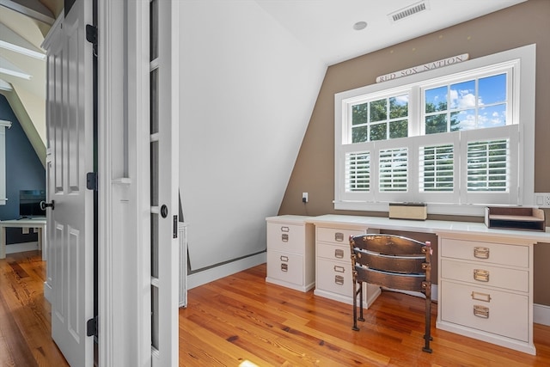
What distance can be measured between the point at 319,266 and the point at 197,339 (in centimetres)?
132

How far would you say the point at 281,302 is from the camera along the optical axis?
2.51 meters

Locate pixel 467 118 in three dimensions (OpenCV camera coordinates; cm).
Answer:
(178, -61, 239)

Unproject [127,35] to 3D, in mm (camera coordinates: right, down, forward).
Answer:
(-734, -736, 1286)

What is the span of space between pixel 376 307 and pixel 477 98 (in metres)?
2.13

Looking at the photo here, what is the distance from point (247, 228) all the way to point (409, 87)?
97.2 inches

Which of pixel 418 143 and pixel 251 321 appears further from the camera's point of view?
pixel 418 143

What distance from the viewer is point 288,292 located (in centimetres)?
277

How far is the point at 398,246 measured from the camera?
1.79 m

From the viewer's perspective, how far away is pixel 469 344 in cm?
182

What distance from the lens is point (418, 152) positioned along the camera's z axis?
8.55 feet

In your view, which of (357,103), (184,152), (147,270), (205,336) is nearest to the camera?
(147,270)

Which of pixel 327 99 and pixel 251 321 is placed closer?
pixel 251 321

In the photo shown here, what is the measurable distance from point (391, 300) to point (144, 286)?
91.2 inches

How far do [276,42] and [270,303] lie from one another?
96.9 inches

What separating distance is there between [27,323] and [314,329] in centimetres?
231

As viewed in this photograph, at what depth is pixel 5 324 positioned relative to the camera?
207 centimetres

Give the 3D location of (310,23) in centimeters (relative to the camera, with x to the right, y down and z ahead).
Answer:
(32, -143, 231)

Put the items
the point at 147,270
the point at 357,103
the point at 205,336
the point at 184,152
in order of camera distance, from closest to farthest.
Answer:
1. the point at 147,270
2. the point at 205,336
3. the point at 184,152
4. the point at 357,103

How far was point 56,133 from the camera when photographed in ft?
5.67

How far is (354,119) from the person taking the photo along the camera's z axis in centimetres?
309

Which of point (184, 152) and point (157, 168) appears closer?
point (157, 168)

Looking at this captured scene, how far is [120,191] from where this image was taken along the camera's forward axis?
51.6 inches
